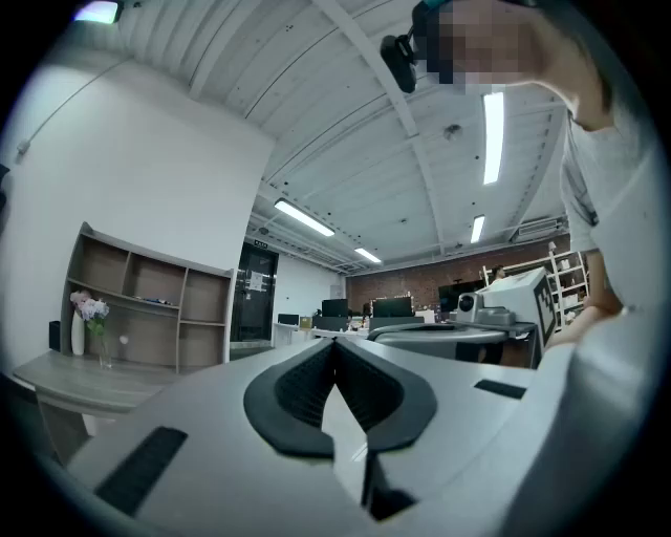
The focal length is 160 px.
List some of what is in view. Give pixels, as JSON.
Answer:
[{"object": "desk", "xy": [64, 377]}]

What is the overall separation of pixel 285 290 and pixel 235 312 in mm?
1410

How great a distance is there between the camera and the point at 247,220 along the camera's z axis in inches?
43.83

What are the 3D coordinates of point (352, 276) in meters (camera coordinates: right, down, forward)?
(0.585, 0.318, 5.093)

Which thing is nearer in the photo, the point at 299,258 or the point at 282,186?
the point at 282,186

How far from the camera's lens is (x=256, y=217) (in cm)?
270.6

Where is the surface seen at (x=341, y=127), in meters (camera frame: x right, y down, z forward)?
(0.069, -1.489, 1.367)

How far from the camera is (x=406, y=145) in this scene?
4.643 feet

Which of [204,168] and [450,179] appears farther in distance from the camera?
[450,179]

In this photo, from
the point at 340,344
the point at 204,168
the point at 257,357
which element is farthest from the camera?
the point at 204,168

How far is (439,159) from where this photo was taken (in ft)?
5.201

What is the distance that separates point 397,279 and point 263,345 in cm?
418.2

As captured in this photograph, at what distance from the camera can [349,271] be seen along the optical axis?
201.12 inches

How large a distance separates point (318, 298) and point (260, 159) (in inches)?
167.48

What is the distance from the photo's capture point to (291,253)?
4.236 m

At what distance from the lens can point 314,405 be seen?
0.078 meters

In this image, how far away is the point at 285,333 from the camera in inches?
142.65

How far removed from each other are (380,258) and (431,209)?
225.2 centimetres
